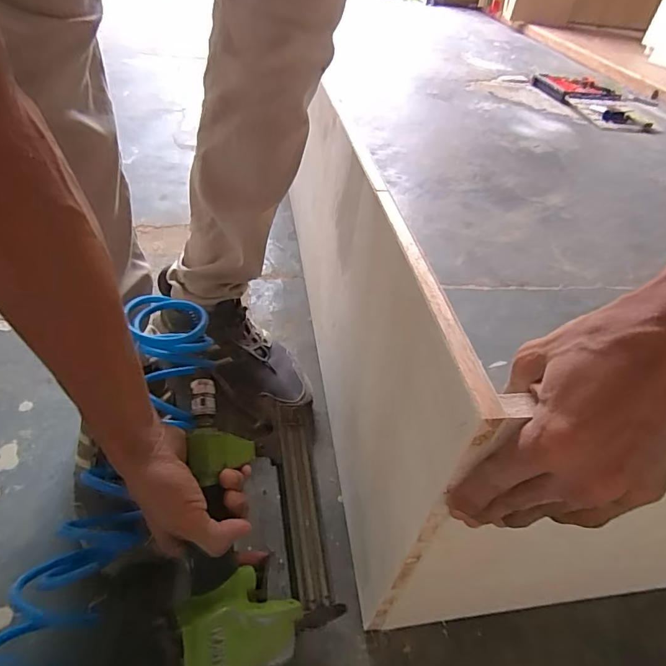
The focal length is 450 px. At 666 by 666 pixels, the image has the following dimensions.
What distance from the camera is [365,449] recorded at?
446 mm

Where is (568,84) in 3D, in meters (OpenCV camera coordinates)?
(1.010, -1.065, 1.969)

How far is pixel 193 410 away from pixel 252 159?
10.48 inches

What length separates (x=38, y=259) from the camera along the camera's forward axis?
0.944 ft

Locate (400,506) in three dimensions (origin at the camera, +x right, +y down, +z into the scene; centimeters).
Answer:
(5.1, 13.2, 34.7)

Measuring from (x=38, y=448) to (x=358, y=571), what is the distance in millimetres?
407

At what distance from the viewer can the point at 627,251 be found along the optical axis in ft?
3.534

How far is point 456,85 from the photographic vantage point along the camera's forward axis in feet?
6.448

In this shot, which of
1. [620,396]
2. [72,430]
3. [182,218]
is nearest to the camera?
[620,396]

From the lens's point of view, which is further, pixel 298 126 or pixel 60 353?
pixel 298 126

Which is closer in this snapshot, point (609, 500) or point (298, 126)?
point (609, 500)

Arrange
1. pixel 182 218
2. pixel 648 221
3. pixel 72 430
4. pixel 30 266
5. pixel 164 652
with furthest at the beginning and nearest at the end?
pixel 648 221 > pixel 182 218 > pixel 72 430 > pixel 164 652 > pixel 30 266

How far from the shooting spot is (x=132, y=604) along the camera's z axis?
0.430 m

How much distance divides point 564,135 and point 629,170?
0.910 feet

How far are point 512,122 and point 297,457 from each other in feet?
5.461

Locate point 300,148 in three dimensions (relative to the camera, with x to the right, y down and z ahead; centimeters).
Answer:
(-3.7, -20.4, 50.1)

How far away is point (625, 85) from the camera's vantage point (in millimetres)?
2260

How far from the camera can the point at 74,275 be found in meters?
0.307

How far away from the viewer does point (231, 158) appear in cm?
47.4

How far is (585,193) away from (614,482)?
4.382 ft

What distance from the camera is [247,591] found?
0.380m

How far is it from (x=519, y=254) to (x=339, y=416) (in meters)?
0.674

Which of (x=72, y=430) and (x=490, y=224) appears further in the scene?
(x=490, y=224)
